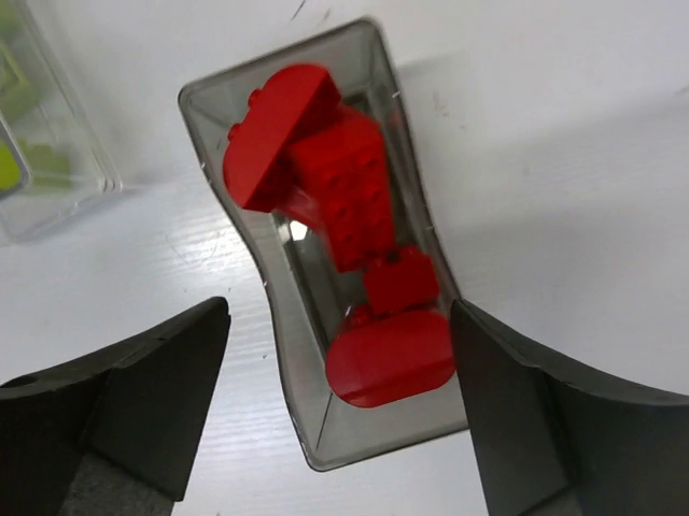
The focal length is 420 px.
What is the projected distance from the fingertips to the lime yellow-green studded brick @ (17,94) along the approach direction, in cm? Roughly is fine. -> 13 cm
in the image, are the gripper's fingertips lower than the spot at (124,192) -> Yes
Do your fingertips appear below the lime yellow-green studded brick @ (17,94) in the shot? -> Yes
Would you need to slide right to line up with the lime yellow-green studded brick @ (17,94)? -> No
